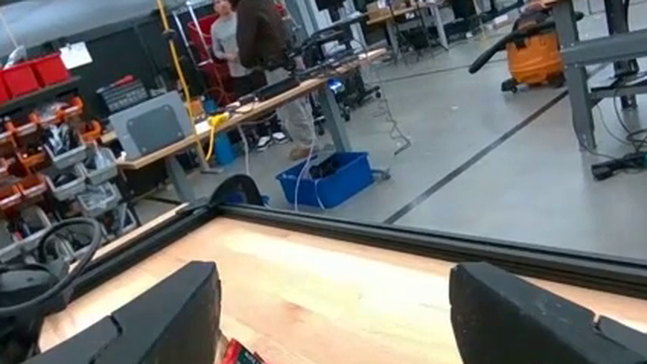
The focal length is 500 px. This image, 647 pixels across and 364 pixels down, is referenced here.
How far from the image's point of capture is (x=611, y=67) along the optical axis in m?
2.769

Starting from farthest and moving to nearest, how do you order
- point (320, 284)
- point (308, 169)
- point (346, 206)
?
point (308, 169), point (346, 206), point (320, 284)

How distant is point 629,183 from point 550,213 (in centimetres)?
35.9

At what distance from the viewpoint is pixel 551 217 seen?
2.094 meters

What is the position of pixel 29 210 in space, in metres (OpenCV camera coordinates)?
(-1.347, 0.132, 2.163)

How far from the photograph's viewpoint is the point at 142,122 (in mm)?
2338

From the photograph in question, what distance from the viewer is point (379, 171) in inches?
126.47

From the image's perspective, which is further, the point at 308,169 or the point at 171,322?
the point at 308,169

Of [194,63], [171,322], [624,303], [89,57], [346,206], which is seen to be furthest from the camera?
[89,57]

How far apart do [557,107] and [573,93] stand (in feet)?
2.365

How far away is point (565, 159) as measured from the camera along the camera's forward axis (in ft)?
8.410

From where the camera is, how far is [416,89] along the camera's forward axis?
199.29 inches

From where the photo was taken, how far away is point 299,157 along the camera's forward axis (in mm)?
3697

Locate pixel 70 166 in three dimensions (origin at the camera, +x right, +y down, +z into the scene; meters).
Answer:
(-1.154, -0.070, 2.175)

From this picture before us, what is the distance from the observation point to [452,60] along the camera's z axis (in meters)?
5.221

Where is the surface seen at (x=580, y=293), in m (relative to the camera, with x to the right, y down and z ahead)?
(0.191, 0.083, 0.381)

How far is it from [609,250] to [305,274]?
1572 millimetres

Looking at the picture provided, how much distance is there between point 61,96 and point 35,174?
14.67 inches

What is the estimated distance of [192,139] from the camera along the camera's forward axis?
2388 millimetres

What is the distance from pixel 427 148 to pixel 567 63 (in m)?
1.065

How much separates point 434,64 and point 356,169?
2.683 metres

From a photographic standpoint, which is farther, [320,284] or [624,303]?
[320,284]

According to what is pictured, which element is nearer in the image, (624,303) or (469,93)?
(624,303)
